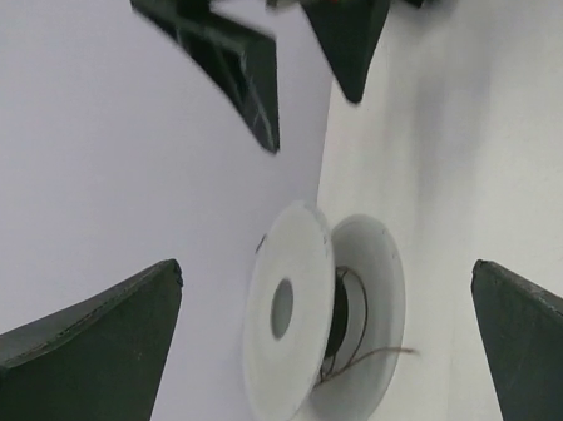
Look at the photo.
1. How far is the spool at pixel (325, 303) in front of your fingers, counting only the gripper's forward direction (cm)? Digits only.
9.8
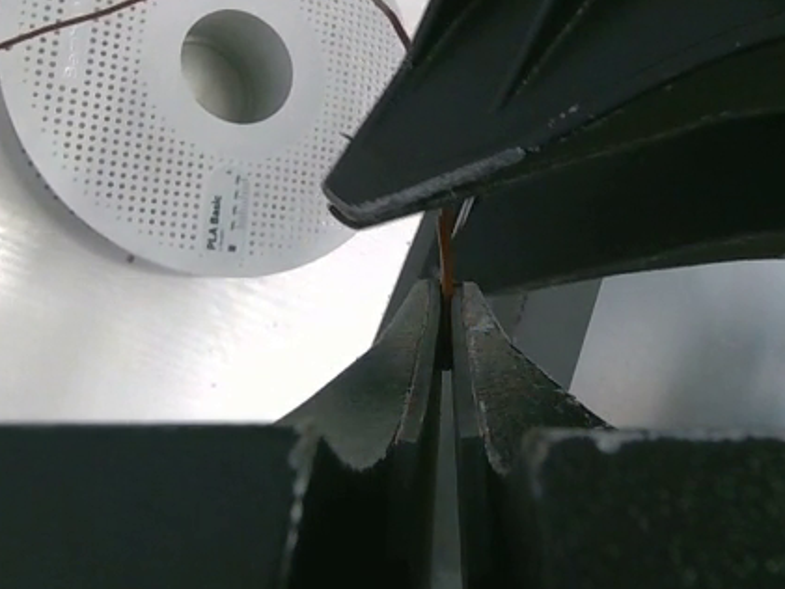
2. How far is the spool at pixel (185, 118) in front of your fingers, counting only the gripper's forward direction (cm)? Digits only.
15.9
